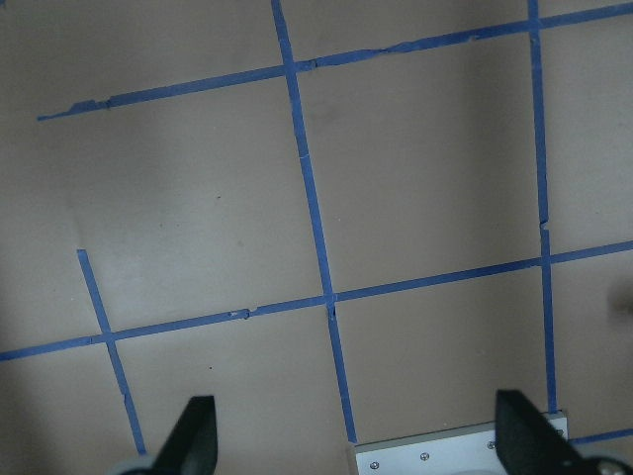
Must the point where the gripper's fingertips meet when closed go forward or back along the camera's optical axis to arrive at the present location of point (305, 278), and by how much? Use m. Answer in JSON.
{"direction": "forward", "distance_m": 0.341}

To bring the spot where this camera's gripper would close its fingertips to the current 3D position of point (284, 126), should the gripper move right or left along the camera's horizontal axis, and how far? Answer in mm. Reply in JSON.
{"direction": "left", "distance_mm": 46}

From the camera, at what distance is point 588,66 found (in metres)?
0.45

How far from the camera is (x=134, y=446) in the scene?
0.55m

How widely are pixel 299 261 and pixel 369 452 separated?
25.4cm

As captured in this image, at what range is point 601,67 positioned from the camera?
454mm

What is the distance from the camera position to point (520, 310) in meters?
0.52

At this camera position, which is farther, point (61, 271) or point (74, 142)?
point (61, 271)

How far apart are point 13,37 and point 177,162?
0.19 metres

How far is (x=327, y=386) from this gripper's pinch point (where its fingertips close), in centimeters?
39.3

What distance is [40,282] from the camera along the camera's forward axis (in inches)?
19.40

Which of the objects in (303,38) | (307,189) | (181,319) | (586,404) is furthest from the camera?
(586,404)

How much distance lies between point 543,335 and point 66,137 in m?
0.56

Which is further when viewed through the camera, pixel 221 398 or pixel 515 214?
pixel 221 398

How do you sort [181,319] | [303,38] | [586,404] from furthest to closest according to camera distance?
[586,404], [181,319], [303,38]

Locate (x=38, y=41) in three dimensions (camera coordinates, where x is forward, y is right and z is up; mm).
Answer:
(432, -265, 186)

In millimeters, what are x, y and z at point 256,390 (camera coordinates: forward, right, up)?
(534, -72, -177)

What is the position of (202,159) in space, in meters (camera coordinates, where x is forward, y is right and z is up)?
(0.465, -0.118, 0.079)

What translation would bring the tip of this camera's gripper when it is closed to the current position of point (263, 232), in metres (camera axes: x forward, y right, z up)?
(0.326, -0.070, 0.063)

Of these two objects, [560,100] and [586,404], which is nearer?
[560,100]

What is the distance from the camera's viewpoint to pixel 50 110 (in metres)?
0.45

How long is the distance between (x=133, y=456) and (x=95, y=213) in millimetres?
299

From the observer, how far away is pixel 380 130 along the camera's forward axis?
18.22 inches

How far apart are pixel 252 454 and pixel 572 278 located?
0.42m

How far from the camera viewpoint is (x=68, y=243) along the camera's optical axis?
1.584ft

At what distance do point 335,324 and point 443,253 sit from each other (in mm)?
142

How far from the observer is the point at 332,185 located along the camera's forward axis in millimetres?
476
